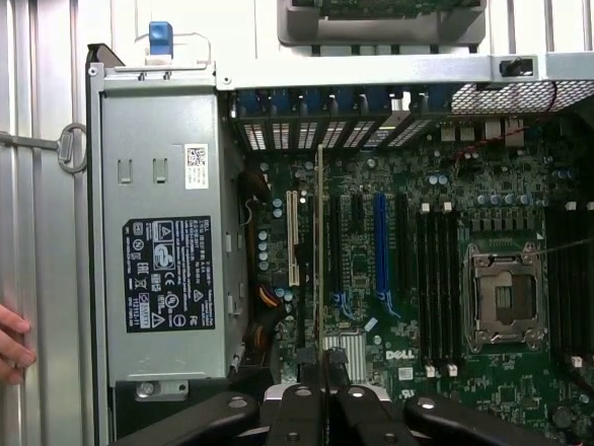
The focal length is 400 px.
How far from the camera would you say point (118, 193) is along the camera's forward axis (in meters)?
0.224

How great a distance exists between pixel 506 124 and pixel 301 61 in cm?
22.1

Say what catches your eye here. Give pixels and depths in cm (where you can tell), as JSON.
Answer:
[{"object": "ram", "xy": [321, 252]}, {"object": "power supply", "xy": [164, 273], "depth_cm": 22.4}]

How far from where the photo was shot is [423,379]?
369 mm

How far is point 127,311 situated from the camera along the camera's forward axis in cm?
22.2

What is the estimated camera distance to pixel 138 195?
0.736ft

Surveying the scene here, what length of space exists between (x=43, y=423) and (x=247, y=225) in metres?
0.280

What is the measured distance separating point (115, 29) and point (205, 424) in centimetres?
42.0

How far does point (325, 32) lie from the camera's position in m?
0.394

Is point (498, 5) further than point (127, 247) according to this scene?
Yes

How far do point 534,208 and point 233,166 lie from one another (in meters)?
0.286

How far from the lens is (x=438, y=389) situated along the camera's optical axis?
0.369 metres

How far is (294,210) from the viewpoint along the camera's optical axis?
358mm

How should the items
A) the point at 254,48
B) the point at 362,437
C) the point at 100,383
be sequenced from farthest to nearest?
1. the point at 254,48
2. the point at 100,383
3. the point at 362,437

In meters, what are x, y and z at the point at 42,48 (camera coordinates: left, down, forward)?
(0.252, -0.173, 0.391)

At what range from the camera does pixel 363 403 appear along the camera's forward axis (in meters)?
0.099

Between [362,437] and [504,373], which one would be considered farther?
[504,373]

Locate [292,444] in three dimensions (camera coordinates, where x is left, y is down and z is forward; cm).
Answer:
(0.1, 4.4, 7.9)
